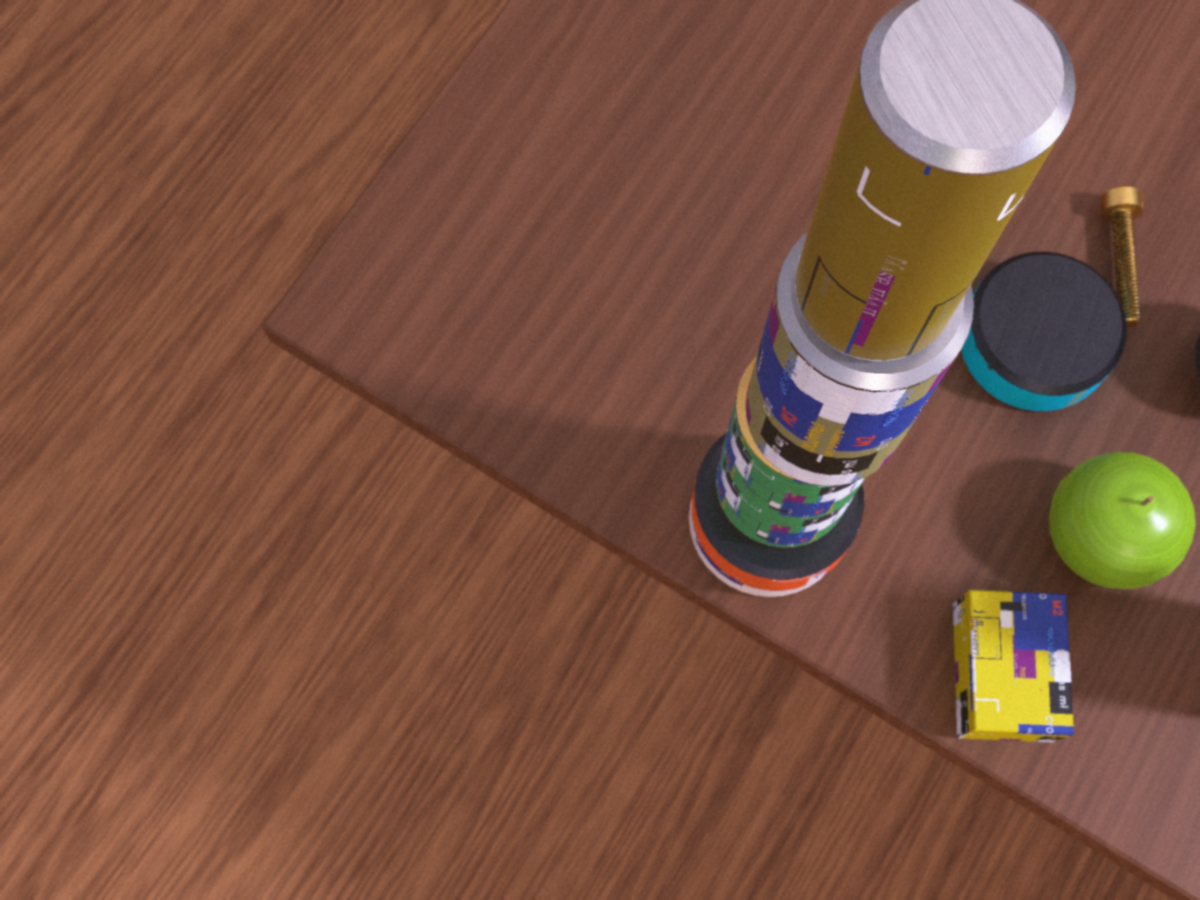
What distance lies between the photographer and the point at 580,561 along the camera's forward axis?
1.47 m

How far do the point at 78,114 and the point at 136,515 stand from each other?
1.603ft

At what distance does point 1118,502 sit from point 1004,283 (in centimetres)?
14.1

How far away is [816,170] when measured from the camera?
841 millimetres

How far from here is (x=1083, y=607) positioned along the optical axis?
762mm

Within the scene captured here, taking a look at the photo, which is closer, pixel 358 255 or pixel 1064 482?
pixel 1064 482

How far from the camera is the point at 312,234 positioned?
5.200 feet

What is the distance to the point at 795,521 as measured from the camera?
64.8cm

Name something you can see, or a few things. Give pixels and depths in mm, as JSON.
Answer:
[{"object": "bolt", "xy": [1122, 217], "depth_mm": 813}, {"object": "can", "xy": [1044, 331], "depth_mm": 772}]

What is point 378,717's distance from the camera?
142.4 cm

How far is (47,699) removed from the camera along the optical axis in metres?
1.43

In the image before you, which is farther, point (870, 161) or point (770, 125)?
point (770, 125)

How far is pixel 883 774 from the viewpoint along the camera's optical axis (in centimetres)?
140.6

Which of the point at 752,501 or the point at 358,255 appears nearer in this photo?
the point at 752,501

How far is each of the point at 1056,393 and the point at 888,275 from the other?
396mm

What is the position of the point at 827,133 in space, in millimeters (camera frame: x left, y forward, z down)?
(-136, 848, -189)

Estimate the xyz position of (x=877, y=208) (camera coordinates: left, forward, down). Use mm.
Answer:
(-73, 376, -64)

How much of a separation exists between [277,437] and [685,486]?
82.9 cm
